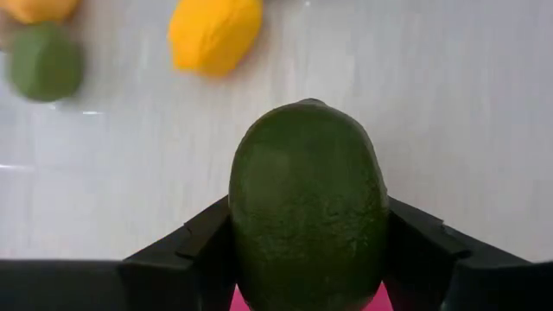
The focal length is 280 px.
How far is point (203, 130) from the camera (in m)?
0.22
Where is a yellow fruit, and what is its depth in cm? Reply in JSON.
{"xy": [216, 25], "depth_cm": 16.8}
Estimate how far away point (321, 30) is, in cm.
19.5
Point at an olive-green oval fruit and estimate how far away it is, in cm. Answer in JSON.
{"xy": [308, 198], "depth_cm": 7.2}
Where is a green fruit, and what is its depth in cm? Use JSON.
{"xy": [45, 67], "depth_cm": 21.1}
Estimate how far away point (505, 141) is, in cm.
16.7
